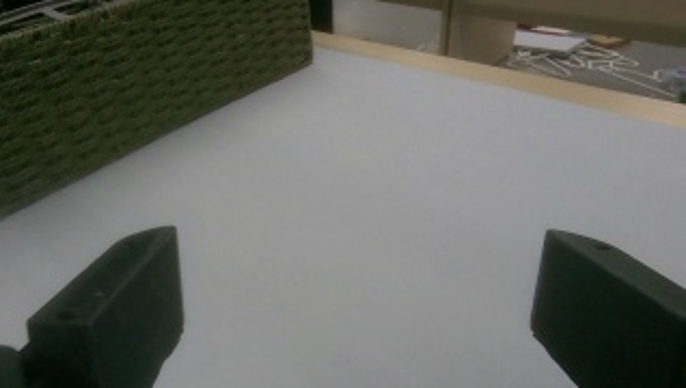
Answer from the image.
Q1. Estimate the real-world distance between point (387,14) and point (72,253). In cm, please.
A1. 225.7

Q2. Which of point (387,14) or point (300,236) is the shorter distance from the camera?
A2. point (300,236)

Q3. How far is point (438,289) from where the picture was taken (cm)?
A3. 26.6

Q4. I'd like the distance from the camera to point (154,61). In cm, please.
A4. 40.2

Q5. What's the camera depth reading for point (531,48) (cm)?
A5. 232.4

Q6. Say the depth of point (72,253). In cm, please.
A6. 30.5

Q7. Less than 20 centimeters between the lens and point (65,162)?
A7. No.

